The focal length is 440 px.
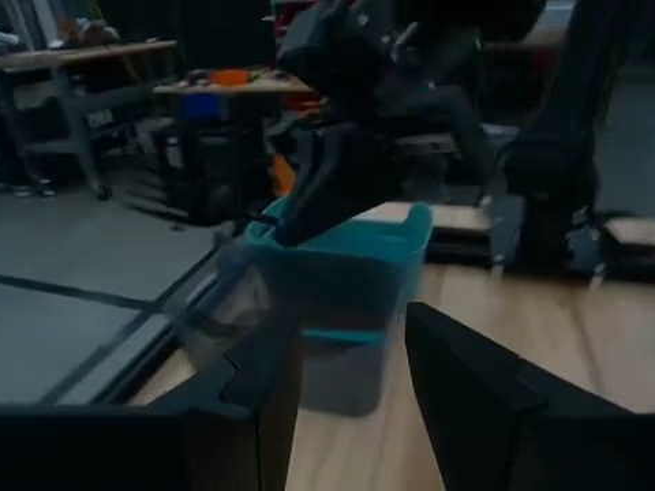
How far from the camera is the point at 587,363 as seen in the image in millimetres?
401

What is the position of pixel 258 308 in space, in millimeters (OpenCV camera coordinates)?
(-78, 72, 498)

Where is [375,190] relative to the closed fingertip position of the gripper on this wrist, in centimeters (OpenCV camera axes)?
(2.1, -5.5, 16.9)

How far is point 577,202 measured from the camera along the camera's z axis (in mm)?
494

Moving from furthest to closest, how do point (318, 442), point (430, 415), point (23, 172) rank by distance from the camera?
point (23, 172) → point (318, 442) → point (430, 415)

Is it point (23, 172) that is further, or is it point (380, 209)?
point (23, 172)

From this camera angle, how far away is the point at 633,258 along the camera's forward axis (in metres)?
0.51

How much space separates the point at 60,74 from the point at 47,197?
3.080ft

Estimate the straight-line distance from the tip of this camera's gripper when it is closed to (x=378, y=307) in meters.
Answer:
0.35

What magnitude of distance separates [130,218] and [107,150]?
122.6cm

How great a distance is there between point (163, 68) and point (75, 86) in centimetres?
76.9

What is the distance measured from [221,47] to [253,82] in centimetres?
124.8

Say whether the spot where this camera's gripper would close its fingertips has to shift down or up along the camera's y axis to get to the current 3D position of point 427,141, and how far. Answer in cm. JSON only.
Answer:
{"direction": "up", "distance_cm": 7.6}

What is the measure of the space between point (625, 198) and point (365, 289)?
291.4 cm

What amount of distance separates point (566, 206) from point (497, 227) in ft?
0.35

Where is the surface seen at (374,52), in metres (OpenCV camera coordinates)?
(0.027, -0.110, 0.253)

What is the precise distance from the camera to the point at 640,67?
5.46 metres

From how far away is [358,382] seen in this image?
0.35m

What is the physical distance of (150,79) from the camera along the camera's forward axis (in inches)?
148.16

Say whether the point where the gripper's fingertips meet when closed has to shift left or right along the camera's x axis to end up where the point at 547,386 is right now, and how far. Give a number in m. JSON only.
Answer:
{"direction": "right", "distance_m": 0.024}

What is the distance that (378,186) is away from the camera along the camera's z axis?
10.88 inches

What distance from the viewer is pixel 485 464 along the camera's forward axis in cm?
6.8

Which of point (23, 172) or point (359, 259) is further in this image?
point (23, 172)

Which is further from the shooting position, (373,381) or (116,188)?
(116,188)

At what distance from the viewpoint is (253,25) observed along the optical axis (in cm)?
354.5

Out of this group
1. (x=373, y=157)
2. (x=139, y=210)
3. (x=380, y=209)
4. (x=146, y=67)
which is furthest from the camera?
(x=146, y=67)

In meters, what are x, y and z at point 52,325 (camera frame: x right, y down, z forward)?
(-1.194, 0.347, 1.884)
